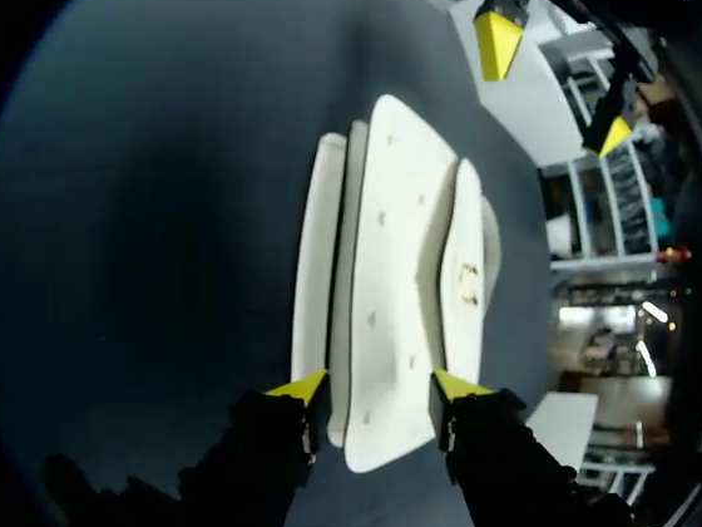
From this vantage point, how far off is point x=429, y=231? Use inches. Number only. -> 6
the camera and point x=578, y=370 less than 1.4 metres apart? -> nope
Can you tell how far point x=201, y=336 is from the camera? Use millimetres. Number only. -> 122
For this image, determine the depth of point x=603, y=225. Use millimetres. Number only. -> 1633
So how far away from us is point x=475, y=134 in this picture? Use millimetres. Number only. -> 324
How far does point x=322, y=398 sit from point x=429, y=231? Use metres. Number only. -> 0.10
